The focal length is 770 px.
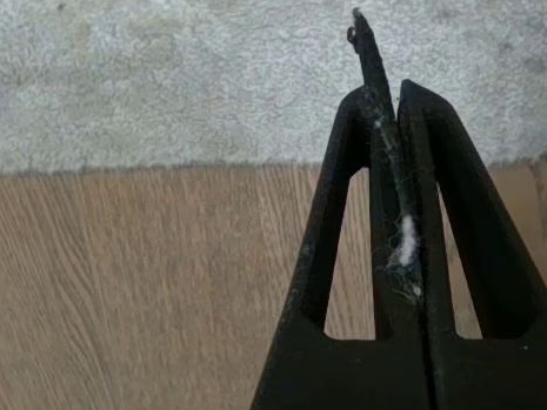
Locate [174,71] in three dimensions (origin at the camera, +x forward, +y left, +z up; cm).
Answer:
(47.0, 6.0, 8.3)

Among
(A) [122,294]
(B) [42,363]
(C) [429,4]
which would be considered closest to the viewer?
(C) [429,4]

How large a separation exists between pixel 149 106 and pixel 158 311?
167 mm

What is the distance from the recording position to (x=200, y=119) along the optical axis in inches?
19.02

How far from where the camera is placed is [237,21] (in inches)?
17.73

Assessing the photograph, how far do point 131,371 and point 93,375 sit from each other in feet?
0.101

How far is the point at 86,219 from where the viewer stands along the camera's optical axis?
541 mm

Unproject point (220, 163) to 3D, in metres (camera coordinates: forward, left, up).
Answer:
(0.497, 0.034, 0.028)

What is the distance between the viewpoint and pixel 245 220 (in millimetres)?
528

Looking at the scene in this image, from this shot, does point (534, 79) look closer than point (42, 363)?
Yes

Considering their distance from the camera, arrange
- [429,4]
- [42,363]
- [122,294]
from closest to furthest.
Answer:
[429,4], [122,294], [42,363]

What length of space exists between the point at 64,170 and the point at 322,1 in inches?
8.23

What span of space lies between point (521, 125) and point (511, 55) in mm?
44

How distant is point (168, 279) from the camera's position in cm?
55.9

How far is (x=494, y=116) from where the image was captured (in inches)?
17.48

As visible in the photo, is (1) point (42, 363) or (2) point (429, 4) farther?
(1) point (42, 363)

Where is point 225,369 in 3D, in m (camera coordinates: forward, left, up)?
(0.594, 0.036, -0.123)

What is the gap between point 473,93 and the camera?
43.9cm

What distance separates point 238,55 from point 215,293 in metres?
0.185

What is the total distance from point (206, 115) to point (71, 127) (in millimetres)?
89

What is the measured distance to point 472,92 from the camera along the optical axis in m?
0.439

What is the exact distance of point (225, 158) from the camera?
1.620ft
